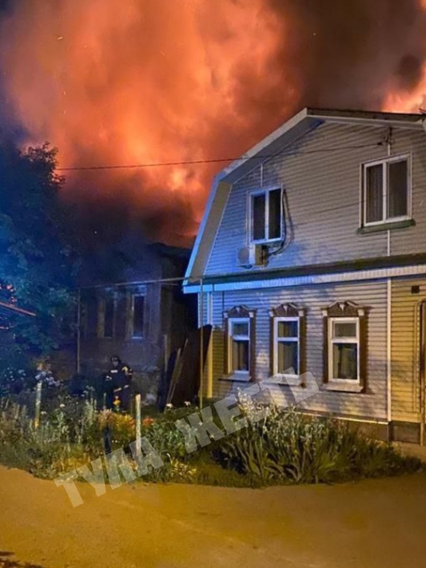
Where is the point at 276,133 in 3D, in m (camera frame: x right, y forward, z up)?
(1.34, 14.09, 3.16)

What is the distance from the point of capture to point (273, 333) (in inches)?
563

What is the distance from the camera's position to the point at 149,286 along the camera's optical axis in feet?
67.2

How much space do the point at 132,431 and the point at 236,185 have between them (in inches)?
282

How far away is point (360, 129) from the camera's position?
13.1 meters

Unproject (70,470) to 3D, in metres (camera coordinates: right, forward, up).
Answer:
(-1.92, 8.61, -2.51)

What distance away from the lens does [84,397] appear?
1319 centimetres

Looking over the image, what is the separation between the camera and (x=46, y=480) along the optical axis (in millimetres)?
8332

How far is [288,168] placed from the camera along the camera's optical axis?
14.4 metres

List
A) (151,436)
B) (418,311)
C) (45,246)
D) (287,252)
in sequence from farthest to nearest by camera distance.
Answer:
(45,246), (287,252), (418,311), (151,436)

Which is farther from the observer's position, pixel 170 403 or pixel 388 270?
pixel 170 403

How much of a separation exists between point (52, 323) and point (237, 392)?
8.28 metres

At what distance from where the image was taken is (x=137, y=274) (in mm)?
21138

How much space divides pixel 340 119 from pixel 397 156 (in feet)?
5.09

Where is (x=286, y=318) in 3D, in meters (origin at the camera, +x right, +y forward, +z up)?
(1.57, 14.08, -0.74)

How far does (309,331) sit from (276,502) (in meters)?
6.51

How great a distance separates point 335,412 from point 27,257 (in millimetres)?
9718

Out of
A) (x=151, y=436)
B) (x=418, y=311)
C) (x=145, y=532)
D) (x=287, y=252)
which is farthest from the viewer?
(x=287, y=252)

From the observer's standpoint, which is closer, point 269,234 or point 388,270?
point 388,270

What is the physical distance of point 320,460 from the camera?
849 centimetres

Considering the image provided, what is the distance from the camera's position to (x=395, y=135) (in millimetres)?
12438

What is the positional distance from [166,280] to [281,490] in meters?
9.73

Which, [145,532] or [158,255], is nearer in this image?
[145,532]
